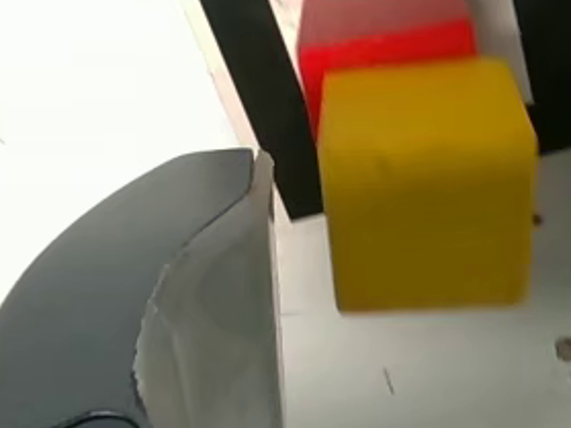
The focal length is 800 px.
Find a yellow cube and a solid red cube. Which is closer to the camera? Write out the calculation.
Yellow cube: pixel (424, 144), depth ≈ 15.3 cm
Solid red cube: pixel (398, 21), depth ≈ 18.4 cm
Compare the depths: 15.3 < 18.4
Closer to the camera: yellow cube
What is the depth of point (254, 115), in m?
0.237
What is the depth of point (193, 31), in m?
0.224
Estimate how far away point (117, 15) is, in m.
0.223
